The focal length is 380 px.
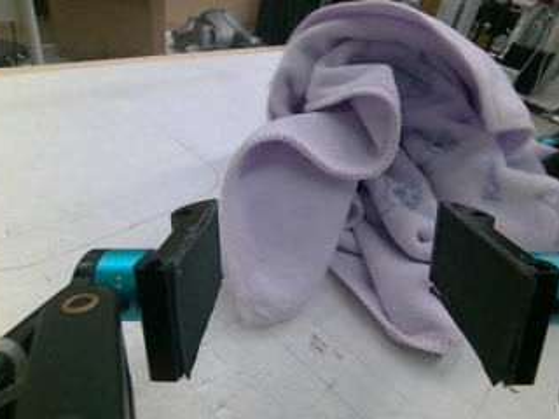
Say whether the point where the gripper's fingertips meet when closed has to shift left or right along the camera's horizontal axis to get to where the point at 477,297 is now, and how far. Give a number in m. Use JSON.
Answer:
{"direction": "right", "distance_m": 0.031}

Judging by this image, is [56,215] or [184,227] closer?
[184,227]

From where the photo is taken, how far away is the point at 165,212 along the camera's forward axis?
0.217 meters

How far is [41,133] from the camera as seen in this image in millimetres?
260

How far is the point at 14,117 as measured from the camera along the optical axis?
10.66 inches

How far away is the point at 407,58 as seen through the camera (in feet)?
0.612

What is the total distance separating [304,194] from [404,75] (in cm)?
8.4

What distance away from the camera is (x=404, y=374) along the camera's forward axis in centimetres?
15.9

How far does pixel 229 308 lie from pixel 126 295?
0.326ft

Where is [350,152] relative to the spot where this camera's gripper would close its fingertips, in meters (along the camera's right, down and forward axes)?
(0.017, -0.032, 0.048)

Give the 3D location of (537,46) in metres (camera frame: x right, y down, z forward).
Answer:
(1.923, -1.220, 2.750)

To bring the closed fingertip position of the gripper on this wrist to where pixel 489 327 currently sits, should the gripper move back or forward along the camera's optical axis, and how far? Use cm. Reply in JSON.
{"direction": "back", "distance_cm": 3.6}

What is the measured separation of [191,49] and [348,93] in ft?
7.918

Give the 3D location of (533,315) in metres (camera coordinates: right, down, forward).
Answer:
(0.046, 0.019, 0.067)

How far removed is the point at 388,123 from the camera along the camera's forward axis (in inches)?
6.17

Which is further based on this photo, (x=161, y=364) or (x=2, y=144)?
(x=2, y=144)

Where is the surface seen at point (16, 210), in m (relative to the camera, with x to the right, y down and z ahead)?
(-0.135, 0.000, 0.198)

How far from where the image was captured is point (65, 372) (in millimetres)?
51

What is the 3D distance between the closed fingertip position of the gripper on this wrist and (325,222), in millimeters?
56

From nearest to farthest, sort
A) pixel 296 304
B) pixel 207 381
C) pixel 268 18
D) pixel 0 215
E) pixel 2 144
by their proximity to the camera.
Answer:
pixel 207 381 < pixel 296 304 < pixel 0 215 < pixel 2 144 < pixel 268 18

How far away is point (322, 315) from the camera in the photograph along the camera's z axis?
0.580 ft

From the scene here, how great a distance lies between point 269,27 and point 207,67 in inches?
98.81

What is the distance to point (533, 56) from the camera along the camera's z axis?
107.43 inches

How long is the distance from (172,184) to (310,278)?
11.7 centimetres

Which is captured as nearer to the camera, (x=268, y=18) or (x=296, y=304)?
(x=296, y=304)

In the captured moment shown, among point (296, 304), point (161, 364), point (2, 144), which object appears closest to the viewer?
point (161, 364)

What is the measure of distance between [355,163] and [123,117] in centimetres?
21.4
